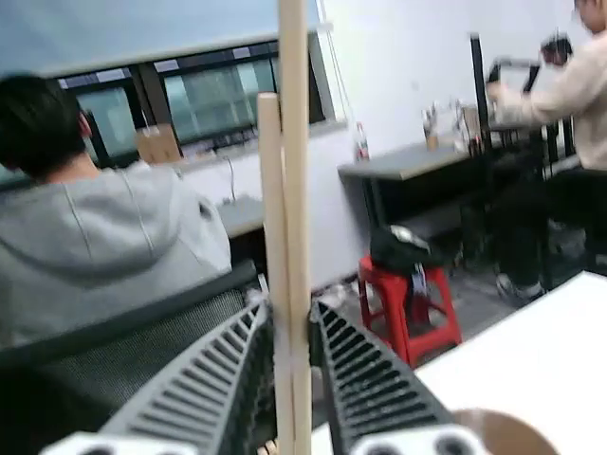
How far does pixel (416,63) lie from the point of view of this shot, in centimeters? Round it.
Around 248 cm

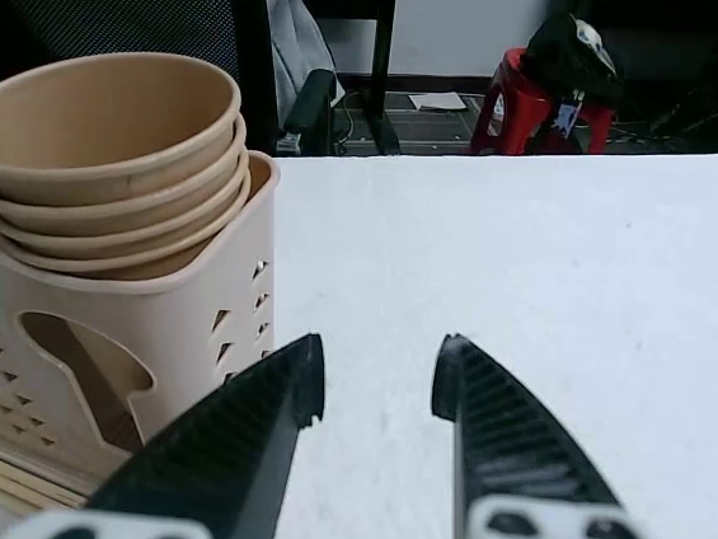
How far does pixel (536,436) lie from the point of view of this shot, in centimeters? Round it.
Around 10 cm

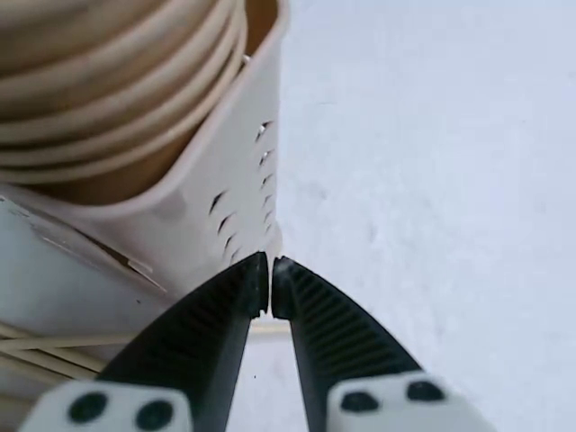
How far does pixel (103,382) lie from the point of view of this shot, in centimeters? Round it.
Around 8 cm

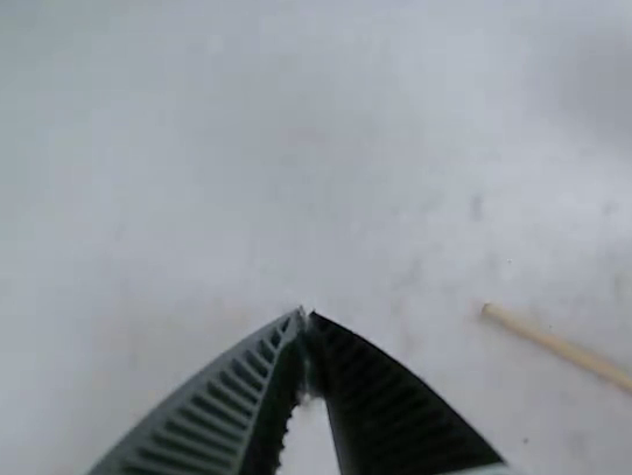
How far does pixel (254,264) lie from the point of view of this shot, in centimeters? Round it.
Around 24 cm

